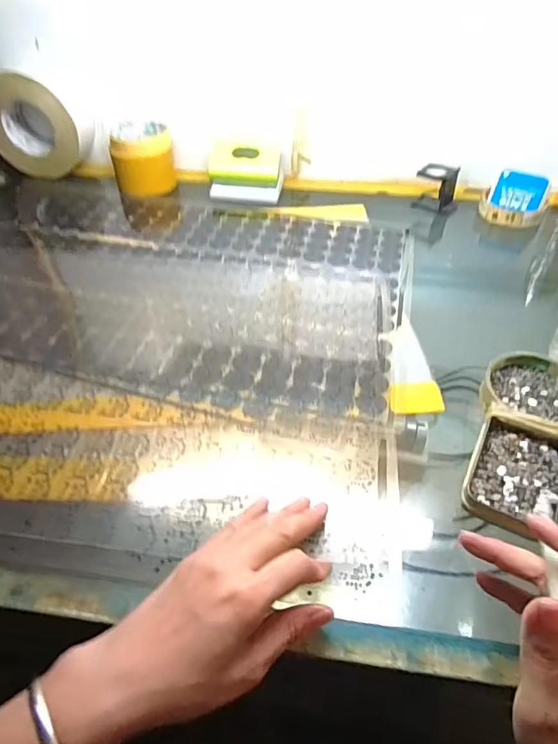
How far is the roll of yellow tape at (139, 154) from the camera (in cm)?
69.0
